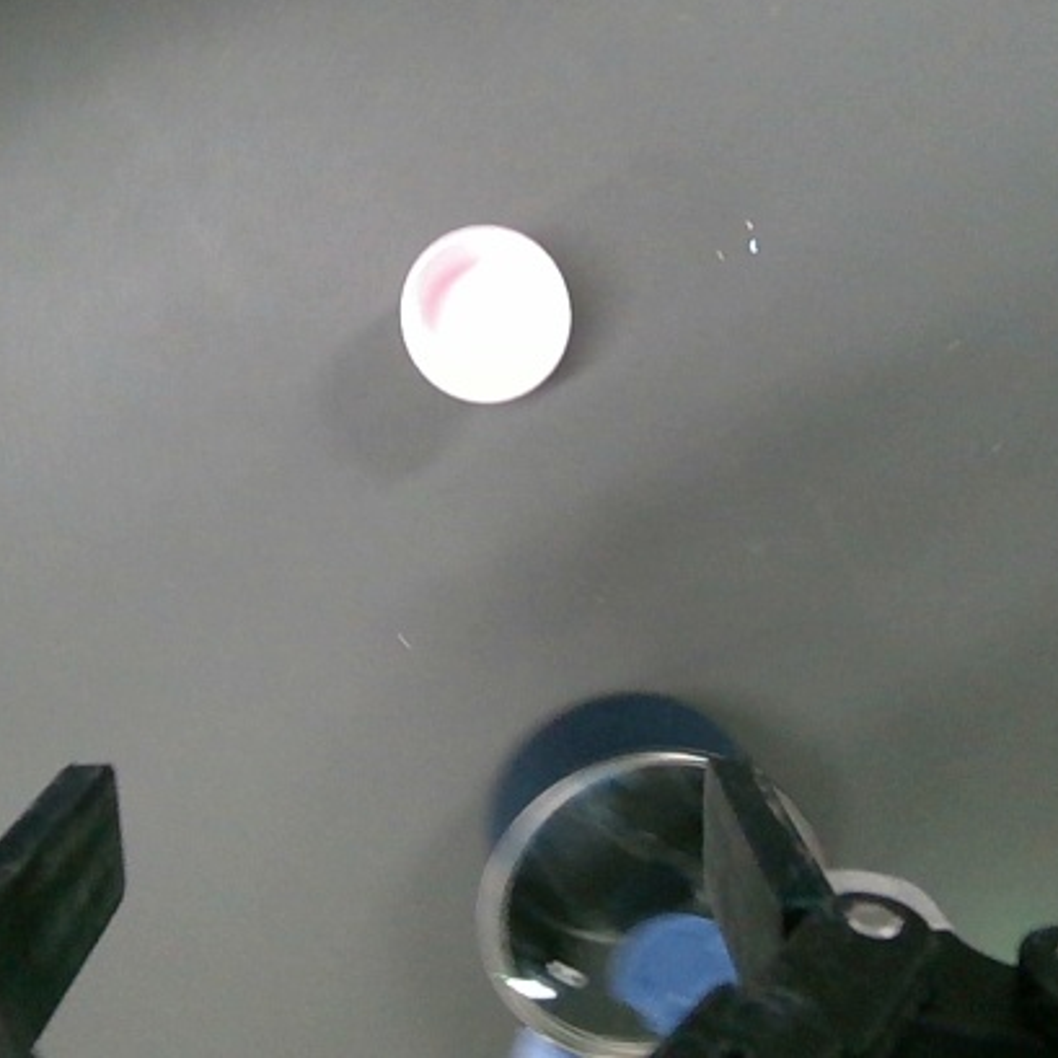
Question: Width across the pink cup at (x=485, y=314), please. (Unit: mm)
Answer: That'd be about 77 millimetres.

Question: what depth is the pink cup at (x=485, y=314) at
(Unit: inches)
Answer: Looks like 19.4 inches.

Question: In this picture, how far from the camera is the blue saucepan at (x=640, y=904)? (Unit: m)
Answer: I'd say 0.495 metres.

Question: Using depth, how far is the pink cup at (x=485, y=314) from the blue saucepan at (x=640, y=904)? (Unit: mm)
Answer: I'd say 302 millimetres.

